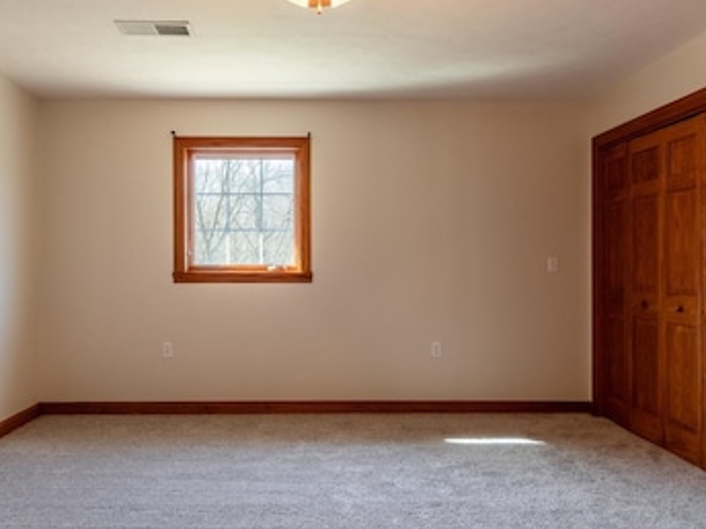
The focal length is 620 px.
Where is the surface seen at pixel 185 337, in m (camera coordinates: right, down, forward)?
(-1.25, 0.55, 4.58)

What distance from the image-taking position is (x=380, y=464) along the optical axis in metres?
3.46

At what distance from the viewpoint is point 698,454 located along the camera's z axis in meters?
3.51

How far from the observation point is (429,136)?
15.5ft

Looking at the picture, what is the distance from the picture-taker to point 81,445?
3729mm

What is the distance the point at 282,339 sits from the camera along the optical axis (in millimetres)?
4627

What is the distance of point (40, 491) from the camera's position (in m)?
2.95

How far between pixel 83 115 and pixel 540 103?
135 inches

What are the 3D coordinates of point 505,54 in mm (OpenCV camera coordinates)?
(876, -1215, 3680)

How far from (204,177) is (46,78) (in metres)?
1.25

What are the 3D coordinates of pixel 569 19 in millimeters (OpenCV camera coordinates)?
(1070, -1219, 3186)

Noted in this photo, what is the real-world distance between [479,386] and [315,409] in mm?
1240

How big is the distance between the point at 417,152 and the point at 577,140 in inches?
47.3

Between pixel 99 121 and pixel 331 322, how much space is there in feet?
7.50

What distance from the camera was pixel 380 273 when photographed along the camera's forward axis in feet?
15.4

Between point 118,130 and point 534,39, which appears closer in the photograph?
point 534,39

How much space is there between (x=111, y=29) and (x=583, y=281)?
3624 millimetres

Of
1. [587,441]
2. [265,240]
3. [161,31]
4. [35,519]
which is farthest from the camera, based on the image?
[265,240]

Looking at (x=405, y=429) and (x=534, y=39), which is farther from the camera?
(x=405, y=429)

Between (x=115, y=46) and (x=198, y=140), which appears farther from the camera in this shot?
(x=198, y=140)

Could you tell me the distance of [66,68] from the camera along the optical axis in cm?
381

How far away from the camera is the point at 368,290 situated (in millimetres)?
4683

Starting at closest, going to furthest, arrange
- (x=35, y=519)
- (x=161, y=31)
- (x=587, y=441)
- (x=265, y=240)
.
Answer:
(x=35, y=519) < (x=161, y=31) < (x=587, y=441) < (x=265, y=240)
